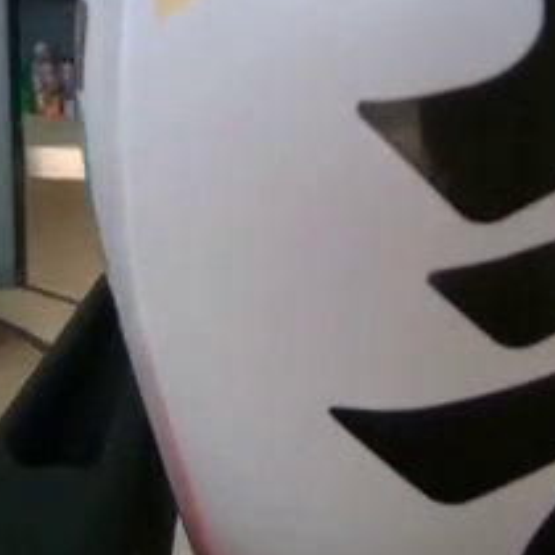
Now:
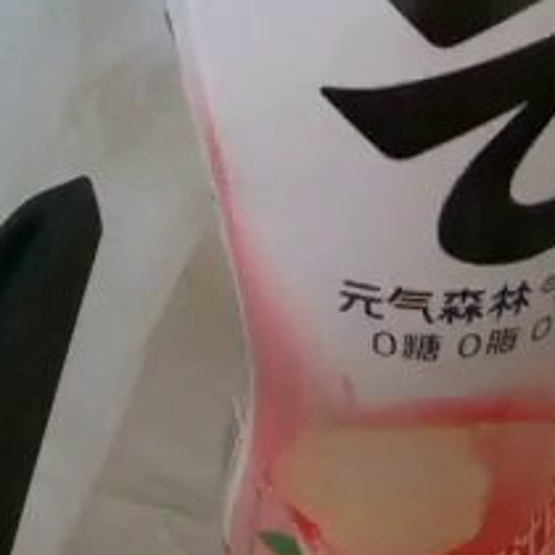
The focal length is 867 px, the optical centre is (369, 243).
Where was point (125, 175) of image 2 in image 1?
hidden
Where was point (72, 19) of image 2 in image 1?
hidden
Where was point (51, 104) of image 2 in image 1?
hidden
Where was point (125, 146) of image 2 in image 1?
hidden
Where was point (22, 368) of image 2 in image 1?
on the gripper
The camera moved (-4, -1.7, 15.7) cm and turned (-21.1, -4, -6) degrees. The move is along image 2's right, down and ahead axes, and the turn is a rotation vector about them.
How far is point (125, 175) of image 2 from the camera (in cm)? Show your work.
Match in image 1: hidden, so can't triangulate
Estimated depth ≈ 17.5 cm
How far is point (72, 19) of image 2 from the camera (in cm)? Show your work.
Match in image 1: hidden, so can't triangulate
Estimated depth ≈ 15.2 cm
